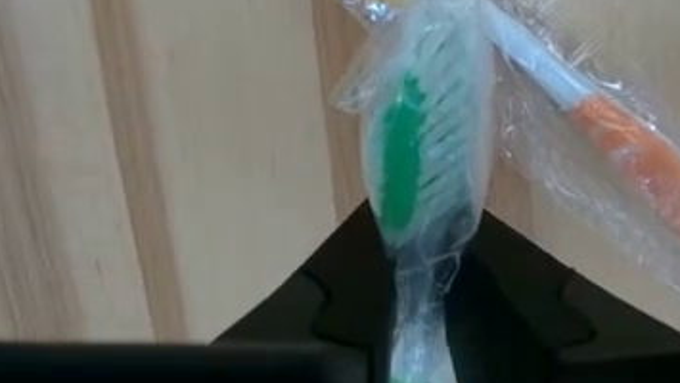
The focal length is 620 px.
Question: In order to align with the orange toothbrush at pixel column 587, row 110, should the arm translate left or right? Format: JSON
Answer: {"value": "right"}

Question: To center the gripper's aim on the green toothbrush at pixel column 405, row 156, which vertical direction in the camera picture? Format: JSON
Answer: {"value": "up"}

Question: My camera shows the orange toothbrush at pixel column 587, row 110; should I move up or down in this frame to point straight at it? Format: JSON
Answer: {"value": "up"}

